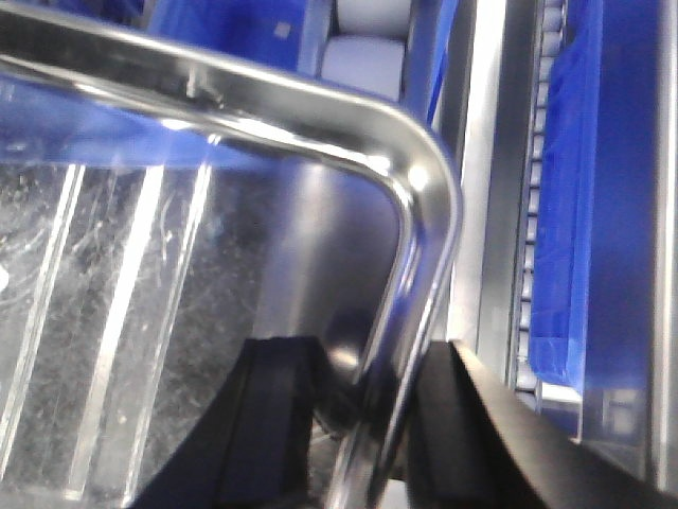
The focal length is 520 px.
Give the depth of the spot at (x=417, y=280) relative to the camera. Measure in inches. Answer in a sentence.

From the lens, the spot at (x=417, y=280) is about 5.2 inches away.

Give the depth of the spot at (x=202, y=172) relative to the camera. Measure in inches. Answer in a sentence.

From the lens, the spot at (x=202, y=172) is about 6.0 inches away.

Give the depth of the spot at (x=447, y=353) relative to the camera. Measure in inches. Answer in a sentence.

From the lens, the spot at (x=447, y=353) is about 4.6 inches away.

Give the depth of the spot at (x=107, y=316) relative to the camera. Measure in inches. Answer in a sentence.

From the lens, the spot at (x=107, y=316) is about 6.1 inches away.

